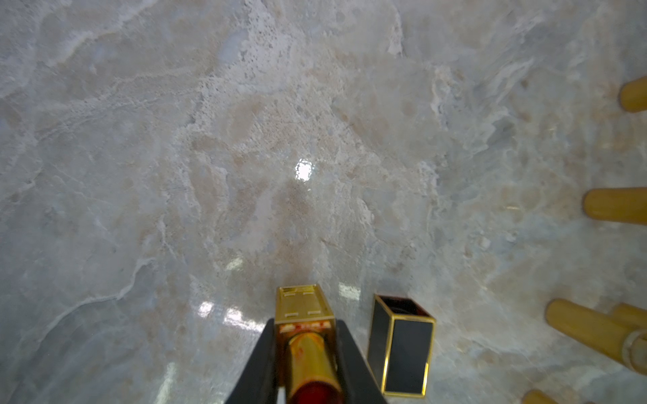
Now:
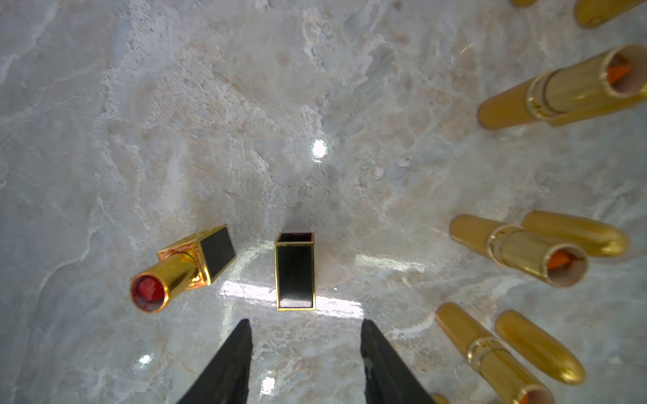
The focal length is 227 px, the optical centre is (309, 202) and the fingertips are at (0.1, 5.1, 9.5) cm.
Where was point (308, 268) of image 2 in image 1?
[425, 348]
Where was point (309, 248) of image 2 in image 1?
[431, 326]
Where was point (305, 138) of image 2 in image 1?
[417, 195]
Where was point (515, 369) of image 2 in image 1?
out of view
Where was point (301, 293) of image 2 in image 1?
[411, 375]
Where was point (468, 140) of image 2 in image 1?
[571, 225]
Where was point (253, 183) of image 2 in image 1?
[354, 235]
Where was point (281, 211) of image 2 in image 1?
[379, 270]
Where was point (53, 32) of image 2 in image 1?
[148, 19]
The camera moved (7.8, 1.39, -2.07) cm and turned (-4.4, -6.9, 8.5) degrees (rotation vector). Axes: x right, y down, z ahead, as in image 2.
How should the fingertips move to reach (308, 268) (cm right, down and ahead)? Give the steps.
Same point in image 1: (425, 348)
Lens distortion: small
Corrected for the turn = (425, 348) rotated by (4.4, 6.9, -8.5) degrees = (476, 314)
Parallax in x = 476 − 308 = 168 px
Pixels from centre = 476 − 309 = 167 px
Depth = (focal length × move right − pixels from centre × move ahead) / parallax = (227 × 7.8 − 167 × (-2.07)) / 168 = (1770.6 − (-345.69)) / 168 = 2116.29 / 168 = 12.6 cm
Right of the camera ≈ -0.1 cm
Down from the camera ≈ 3.4 cm
From the fingertips = (right, down, depth) − fingertips = (-0.1, 3.4, 12.6) − (0.1, 5.1, 9.5) = (-0.2, -1.7, 3.1) cm
Between the fingers? no
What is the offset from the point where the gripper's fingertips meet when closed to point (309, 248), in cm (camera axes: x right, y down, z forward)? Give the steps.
Same point in image 1: (431, 326)
Lens distortion: small
Corrected for the turn = (431, 326) rotated by (4.4, 6.9, -8.5) degrees = (480, 291)
Parallax in x = 480 − 309 = 171 px
Pixels from centre = 480 − 309 = 171 px
Depth = (focal length × move right − pixels from centre × move ahead) / parallax = (227 × 7.8 − 171 × (-2.07)) / 171 = (1770.6 − (-353.97)) / 171 = 2124.57 / 171 = 12.4 cm
Right of the camera = (x − centre x) × depth / focal length = (309 − 309) × 12.4 / 227 = 0.0 cm
Down from the camera = (y − centre y) × depth / focal length = (248 − 202) × 12.4 / 227 = 2.5 cm
From the fingertips = (right, down, depth) − fingertips = (0.0, 2.5, 12.4) − (0.1, 5.1, 9.5) = (-0.1, -2.6, 2.9) cm
Between the fingers? no
